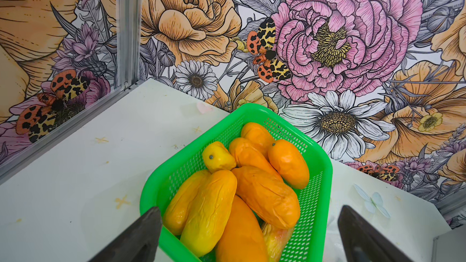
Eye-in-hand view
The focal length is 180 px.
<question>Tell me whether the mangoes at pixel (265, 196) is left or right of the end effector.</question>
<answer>right</answer>
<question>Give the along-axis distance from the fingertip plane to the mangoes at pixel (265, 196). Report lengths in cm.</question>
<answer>around 15.0 cm</answer>
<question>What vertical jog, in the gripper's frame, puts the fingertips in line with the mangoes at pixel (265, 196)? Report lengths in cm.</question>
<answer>down by 16.1 cm</answer>
